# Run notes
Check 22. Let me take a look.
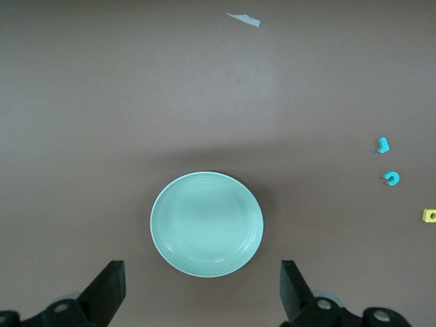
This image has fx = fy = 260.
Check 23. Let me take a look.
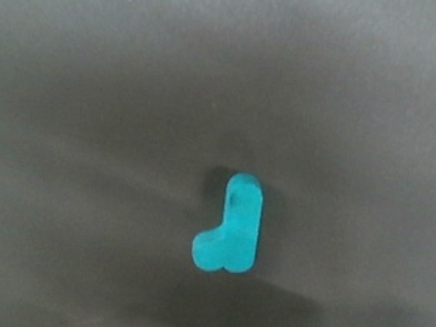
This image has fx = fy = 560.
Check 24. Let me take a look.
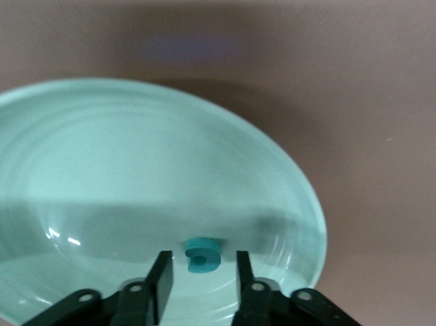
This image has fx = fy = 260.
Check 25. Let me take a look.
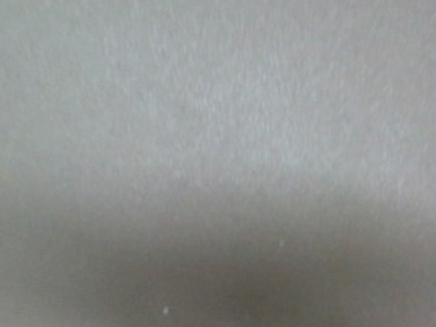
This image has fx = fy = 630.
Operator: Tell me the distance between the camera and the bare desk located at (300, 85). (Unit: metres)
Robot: 0.157 m
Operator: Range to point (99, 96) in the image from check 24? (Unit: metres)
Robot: 0.108 m
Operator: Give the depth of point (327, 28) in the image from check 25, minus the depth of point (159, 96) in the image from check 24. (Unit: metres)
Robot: 0.053 m
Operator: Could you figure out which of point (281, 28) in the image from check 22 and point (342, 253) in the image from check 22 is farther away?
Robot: Point (342, 253) in the image from check 22
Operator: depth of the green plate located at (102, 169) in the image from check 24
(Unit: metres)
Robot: 0.134 m
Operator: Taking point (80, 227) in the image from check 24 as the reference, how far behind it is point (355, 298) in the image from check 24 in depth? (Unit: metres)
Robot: 0.046 m
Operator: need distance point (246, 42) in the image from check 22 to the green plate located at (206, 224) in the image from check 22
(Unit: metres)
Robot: 0.321 m
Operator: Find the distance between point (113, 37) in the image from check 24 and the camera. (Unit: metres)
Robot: 0.108 m
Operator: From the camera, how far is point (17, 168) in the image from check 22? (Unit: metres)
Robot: 0.479 m
